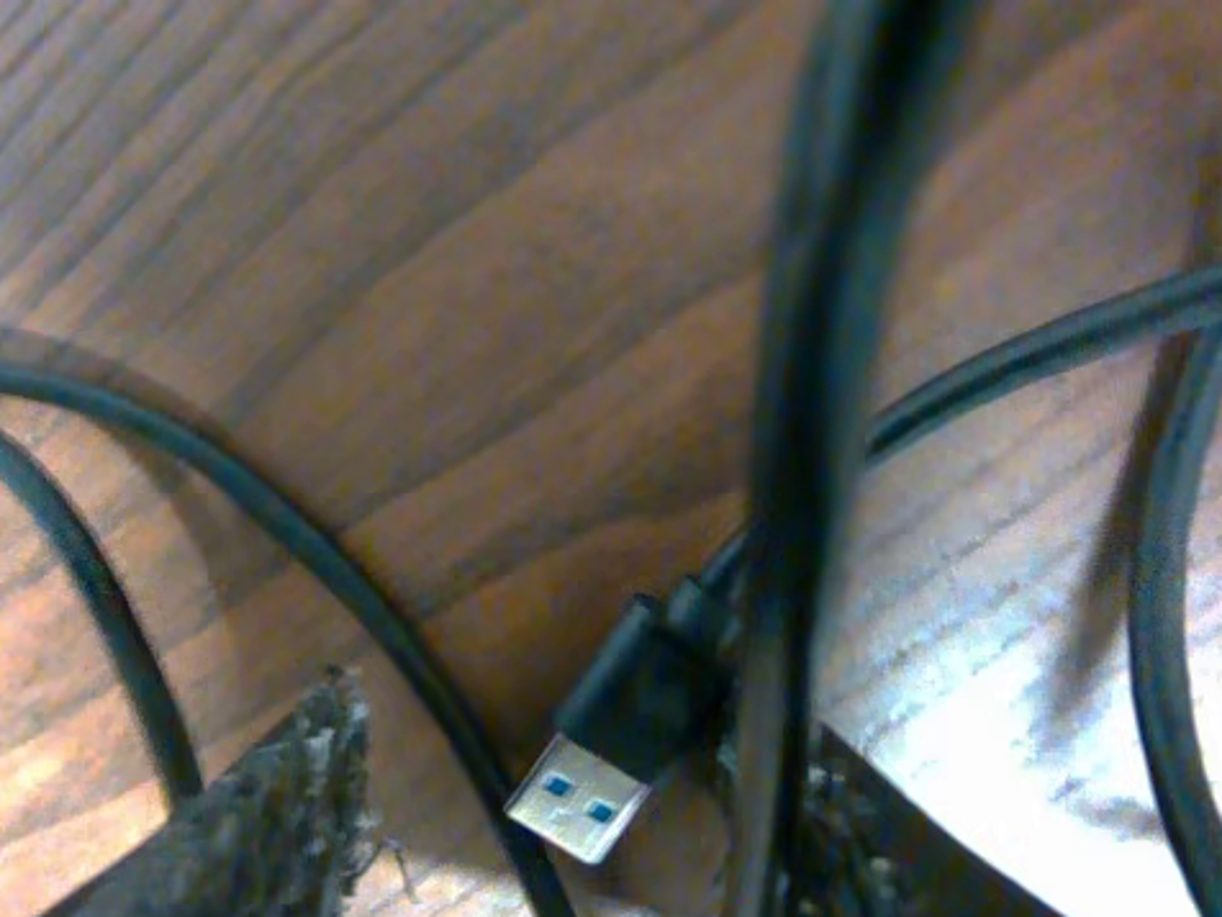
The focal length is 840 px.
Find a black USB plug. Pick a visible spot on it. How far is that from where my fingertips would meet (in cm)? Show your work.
Where the fingertips would meet: pixel (527, 765), depth: about 9.5 cm
Black USB plug: pixel (635, 717), depth: about 9.4 cm
Forward = object depth - fingertip depth = 9.4 - 9.5 = -0.1 cm
Right of the fingertips: about 1.2 cm
Down from the fingertips: about -0.6 cm
Total distance = sqrt(forward^2 + right^2 + down^2) = sqrt((-0.1)^2 + 1.2^2 + (-0.6)^2) = 1.3 cm
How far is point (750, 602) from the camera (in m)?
0.10
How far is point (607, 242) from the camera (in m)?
0.10
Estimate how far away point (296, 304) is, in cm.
10.6
